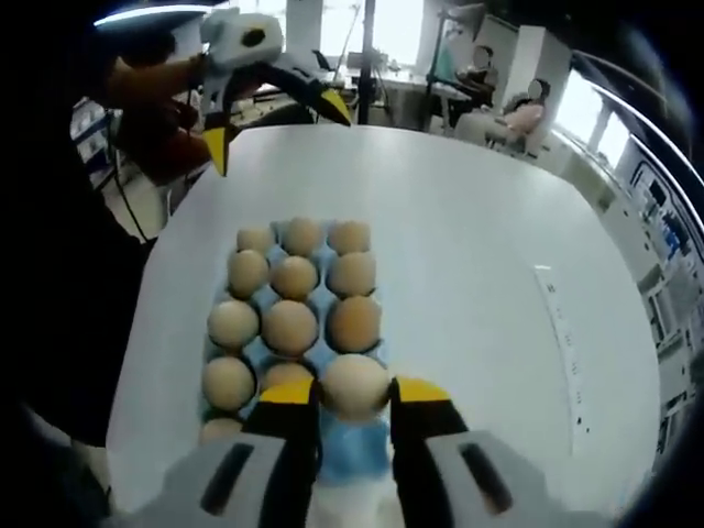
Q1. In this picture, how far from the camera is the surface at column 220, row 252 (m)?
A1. 0.246 metres

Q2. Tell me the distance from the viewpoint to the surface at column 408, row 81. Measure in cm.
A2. 141.1 centimetres

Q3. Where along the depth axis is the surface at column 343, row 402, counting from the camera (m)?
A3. 0.094 metres

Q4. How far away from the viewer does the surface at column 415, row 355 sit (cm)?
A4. 19.3 centimetres

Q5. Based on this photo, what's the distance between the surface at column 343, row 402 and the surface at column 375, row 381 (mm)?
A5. 18 millimetres

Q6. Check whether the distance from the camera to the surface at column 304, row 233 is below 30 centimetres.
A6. yes

